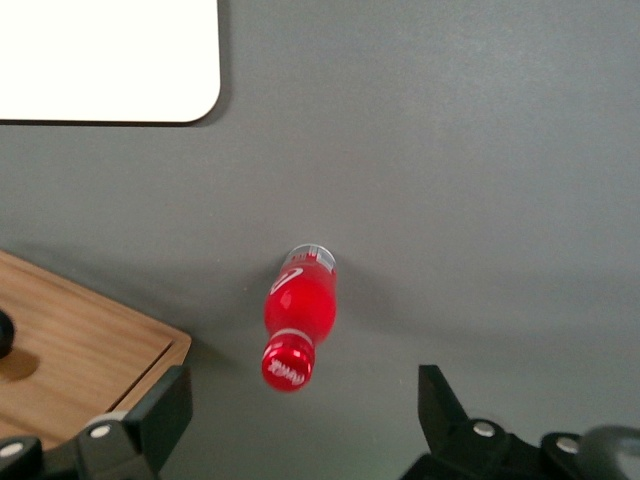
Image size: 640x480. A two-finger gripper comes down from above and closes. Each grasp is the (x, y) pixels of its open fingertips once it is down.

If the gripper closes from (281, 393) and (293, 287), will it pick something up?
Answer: Yes

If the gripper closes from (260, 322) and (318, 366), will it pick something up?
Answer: Yes

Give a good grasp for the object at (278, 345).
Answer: [[249, 335], [331, 349]]

